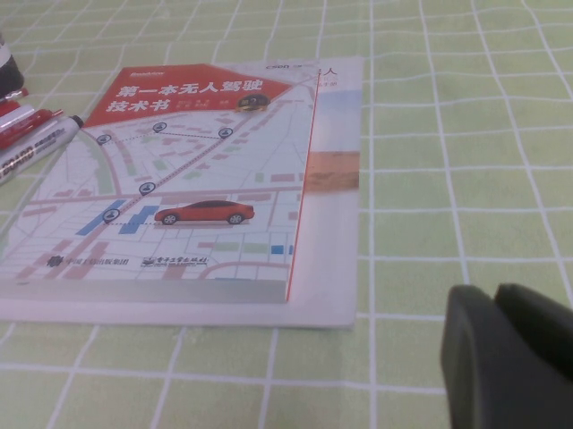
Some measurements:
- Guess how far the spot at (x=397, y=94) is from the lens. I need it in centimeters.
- Roughly 41.4 cm from the viewpoint.
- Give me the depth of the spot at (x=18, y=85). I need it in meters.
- Its depth is about 0.502 m.
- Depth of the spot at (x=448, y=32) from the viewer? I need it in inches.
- Its depth is about 18.7 in.
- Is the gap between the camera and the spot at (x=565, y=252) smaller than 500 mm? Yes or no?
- Yes
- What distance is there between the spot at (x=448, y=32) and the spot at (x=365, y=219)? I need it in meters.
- About 0.247 m, straight-line.
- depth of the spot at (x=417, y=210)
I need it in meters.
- Around 0.316 m.
